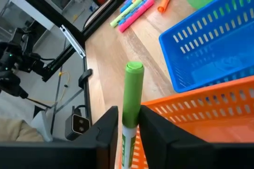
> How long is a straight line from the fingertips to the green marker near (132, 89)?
approx. 2.7 centimetres
